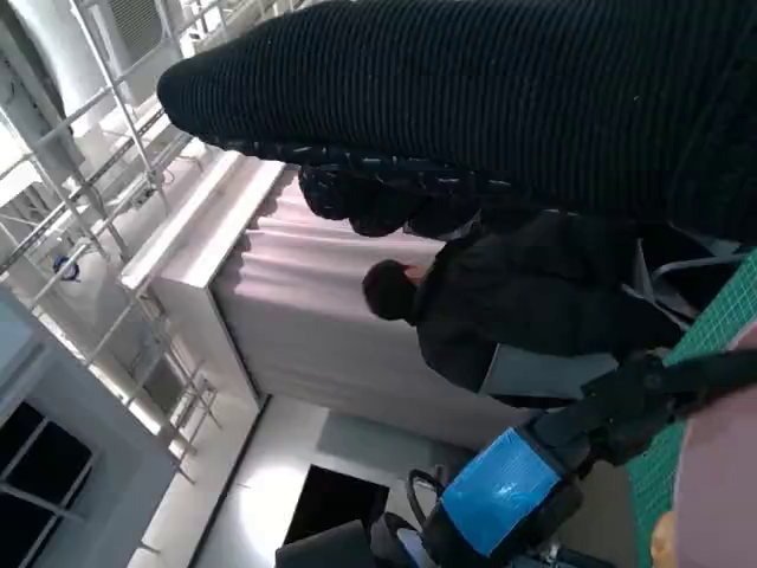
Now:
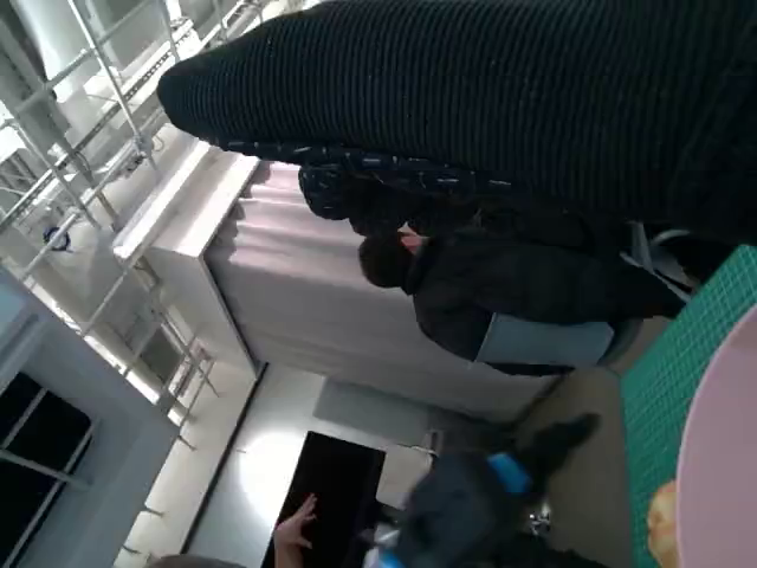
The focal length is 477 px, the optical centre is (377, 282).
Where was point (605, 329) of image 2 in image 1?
[608, 361]
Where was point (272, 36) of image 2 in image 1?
on the gripper
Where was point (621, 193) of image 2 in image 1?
on the gripper
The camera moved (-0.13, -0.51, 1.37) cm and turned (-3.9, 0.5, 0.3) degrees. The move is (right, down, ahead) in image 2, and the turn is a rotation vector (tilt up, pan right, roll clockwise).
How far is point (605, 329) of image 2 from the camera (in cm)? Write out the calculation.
In image 1: (608, 361)
Lens distortion: small
With the camera's turn undone = (608, 361) rotated by (3.9, -0.5, -0.3) degrees = (601, 327)
Parallax in x = 601 − 605 = -4 px, too small to triangulate
Depth by eye ≈ 119.4 cm
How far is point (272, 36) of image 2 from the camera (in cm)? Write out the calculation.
In image 1: it moves with the camera, so can't triangulate
Depth by eye ≈ 7.2 cm
